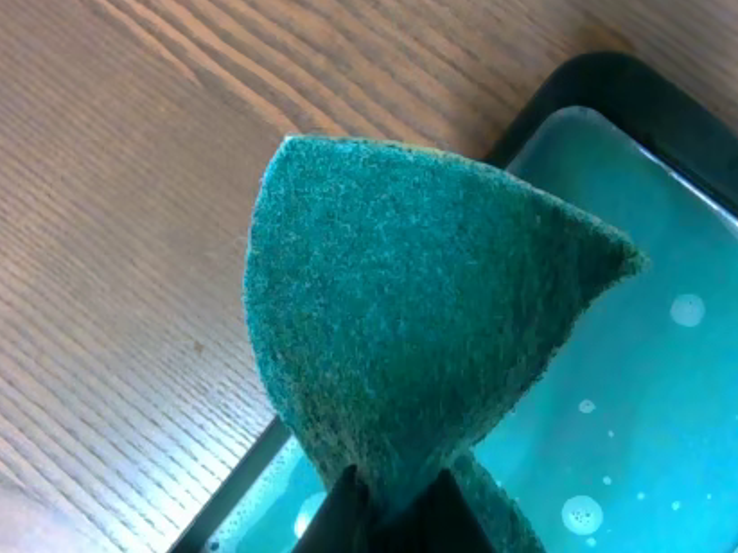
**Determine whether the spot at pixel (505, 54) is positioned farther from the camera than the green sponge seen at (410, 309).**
Yes.

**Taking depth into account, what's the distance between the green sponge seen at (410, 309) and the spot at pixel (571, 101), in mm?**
184 millimetres.

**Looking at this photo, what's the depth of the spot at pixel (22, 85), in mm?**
260 millimetres.

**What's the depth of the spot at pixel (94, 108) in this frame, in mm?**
258 millimetres.

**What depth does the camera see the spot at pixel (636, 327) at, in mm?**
234 millimetres.

